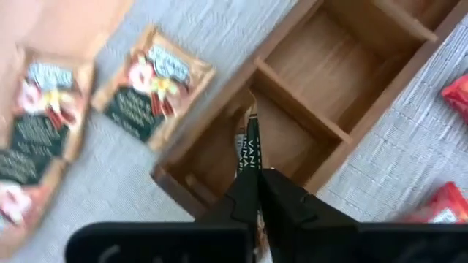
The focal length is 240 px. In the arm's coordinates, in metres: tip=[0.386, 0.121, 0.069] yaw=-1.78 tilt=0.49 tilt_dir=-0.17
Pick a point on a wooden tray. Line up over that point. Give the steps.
Wooden tray: at (333, 131)
Where the gripper would land: (252, 168)
Offset right in the image ~ 0.045 m
Offset up in the image ~ 0.023 m
Image right, in the arm's axes = (cos(yaw), sin(yaw)) = (cos(-1.78), sin(-1.78)) = (-0.208, -0.978)
Image up, in the arm's axes = (-sin(yaw), cos(yaw)) = (0.978, -0.208)
Move = offset right * image right + offset up * image up = 0.045 * (-0.208, -0.978) + 0.023 * (0.978, -0.208) = (0.013, -0.049) m
Goal = tip + move = (0.386, 0.121) + (0.013, -0.049) = (0.399, 0.072) m
Length of the move = sqrt(0.013**2 + (-0.049)**2) = 0.051 m
Lined up before moving (within 0.02 m)? 0.051 >= 0.02, so no
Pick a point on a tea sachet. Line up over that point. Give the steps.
Tea sachet: at (248, 147)
Where the gripper would land: (252, 168)
Offset right in the image ~ -0.004 m
Offset up in the image ~ 0.011 m
Image right, in the arm's axes = (cos(yaw), sin(yaw)) = (cos(-1.78), sin(-1.78)) = (-0.208, -0.978)
Image up, in the arm's axes = (-sin(yaw), cos(yaw)) = (0.978, -0.208)
Move = offset right * image right + offset up * image up = -0.004 * (-0.208, -0.978) + 0.011 * (0.978, -0.208) = (0.012, 0.002) m
Goal = tip + move = (0.386, 0.121) + (0.012, 0.002) = (0.398, 0.123) m
Length of the move = sqrt(0.012**2 + 0.002**2) = 0.012 m
Lined up before moving (within 0.02 m)? 0.012 < 0.02, so yes
